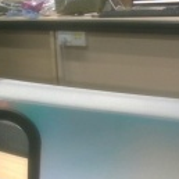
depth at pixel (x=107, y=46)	1.68m
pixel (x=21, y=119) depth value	0.08m
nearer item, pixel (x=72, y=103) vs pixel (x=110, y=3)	pixel (x=72, y=103)
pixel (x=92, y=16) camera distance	1.71m
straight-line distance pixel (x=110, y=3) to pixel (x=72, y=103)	1.85m
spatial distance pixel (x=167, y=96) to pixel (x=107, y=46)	0.42m
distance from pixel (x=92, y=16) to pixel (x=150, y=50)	0.38m
